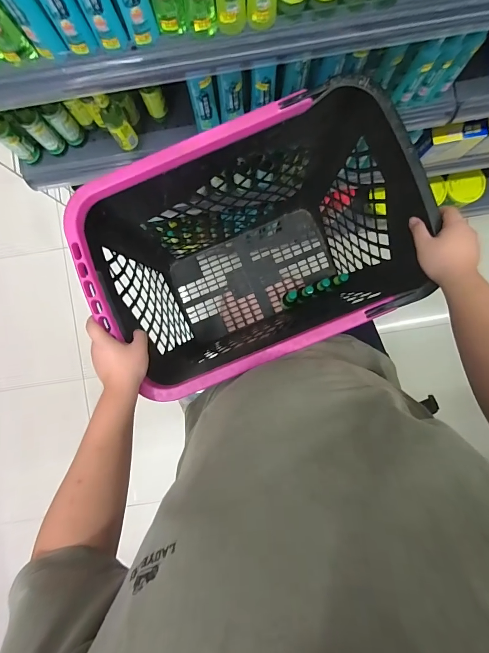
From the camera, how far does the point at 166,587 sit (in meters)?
0.21

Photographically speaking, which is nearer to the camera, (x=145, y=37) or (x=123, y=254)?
(x=145, y=37)

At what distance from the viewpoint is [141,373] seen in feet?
1.66

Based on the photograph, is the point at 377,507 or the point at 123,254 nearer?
the point at 377,507

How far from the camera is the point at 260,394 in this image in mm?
383

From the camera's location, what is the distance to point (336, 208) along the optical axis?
0.79 metres

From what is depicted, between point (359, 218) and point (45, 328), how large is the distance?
187.9 cm

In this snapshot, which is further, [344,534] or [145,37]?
[145,37]

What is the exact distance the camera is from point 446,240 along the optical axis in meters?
0.48

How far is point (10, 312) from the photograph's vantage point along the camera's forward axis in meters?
1.70

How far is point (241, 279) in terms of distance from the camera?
962 mm

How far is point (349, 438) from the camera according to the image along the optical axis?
269 mm

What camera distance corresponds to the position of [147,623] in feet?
0.64

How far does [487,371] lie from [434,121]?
1.857 ft

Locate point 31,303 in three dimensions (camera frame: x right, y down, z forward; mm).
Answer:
(-1178, -129, 1816)

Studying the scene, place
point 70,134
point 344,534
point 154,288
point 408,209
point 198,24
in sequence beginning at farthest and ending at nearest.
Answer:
point 154,288, point 70,134, point 408,209, point 198,24, point 344,534

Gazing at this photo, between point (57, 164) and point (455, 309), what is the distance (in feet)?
2.61

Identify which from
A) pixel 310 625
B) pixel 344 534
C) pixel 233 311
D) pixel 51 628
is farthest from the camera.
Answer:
pixel 233 311

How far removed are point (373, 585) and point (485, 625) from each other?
0.159ft

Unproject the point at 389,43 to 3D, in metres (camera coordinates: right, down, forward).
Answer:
(0.230, -0.449, 0.521)

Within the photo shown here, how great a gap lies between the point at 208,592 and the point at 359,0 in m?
0.62

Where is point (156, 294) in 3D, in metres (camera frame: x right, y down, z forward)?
(-0.216, -0.079, 0.802)

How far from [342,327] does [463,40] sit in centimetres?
48.9
